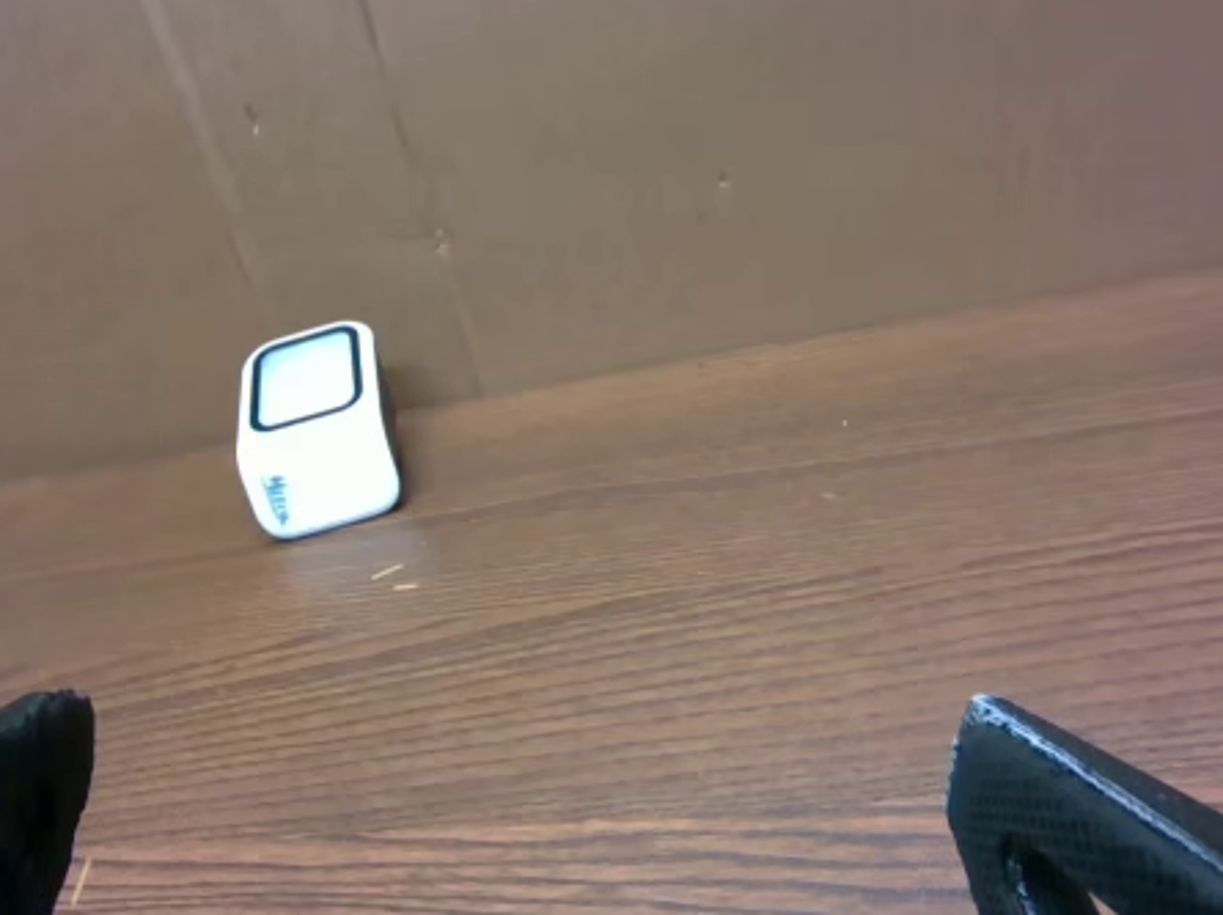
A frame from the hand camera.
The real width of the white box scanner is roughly 0.095 meters.
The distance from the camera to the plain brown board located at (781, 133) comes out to 0.557 meters.
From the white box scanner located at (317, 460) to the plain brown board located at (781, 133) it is 0.351 meters.
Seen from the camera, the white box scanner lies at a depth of 0.527 meters.
